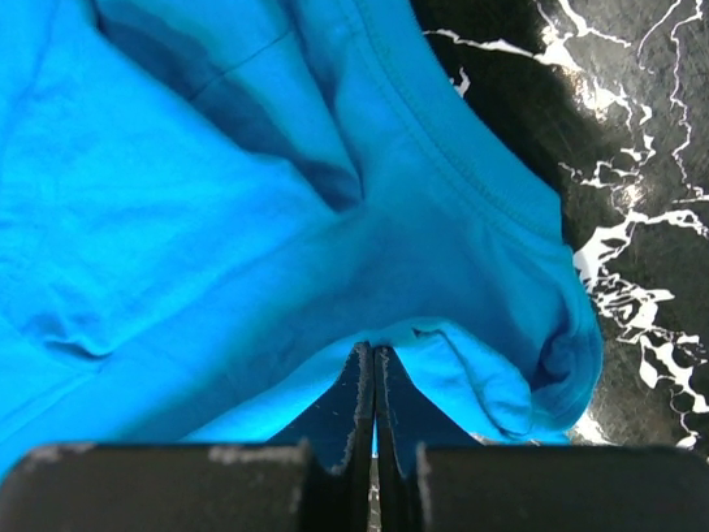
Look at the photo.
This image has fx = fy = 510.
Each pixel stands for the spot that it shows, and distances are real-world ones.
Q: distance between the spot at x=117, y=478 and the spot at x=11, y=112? 0.202 metres
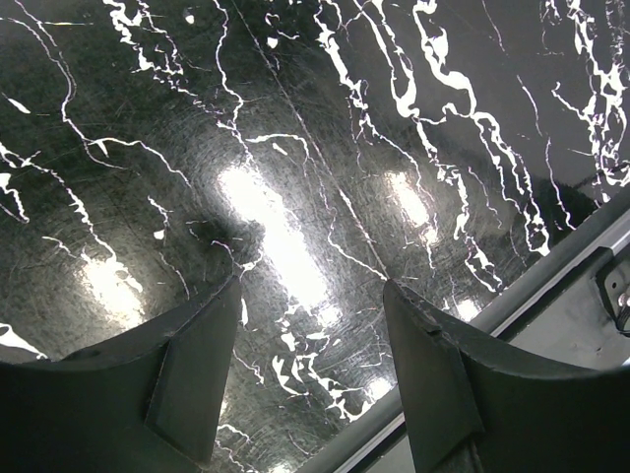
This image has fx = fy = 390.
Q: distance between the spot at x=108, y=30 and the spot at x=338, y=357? 0.249 metres
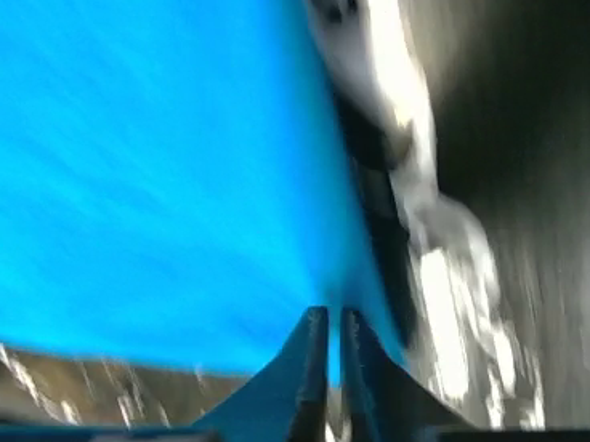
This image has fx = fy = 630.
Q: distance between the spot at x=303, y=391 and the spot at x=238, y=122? 0.058 metres
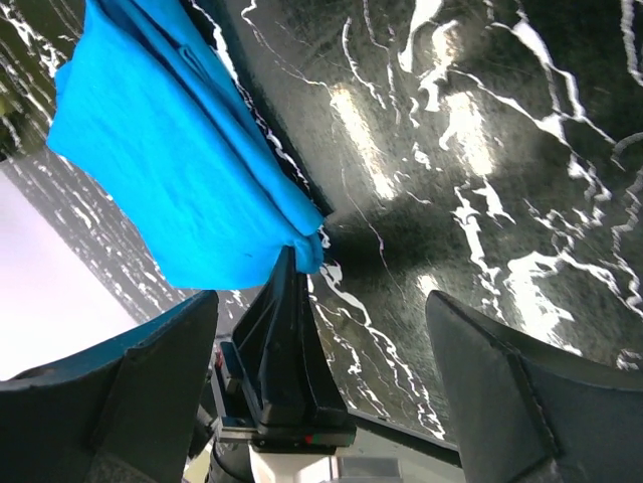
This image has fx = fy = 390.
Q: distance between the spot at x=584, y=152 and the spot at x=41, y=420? 0.174 metres
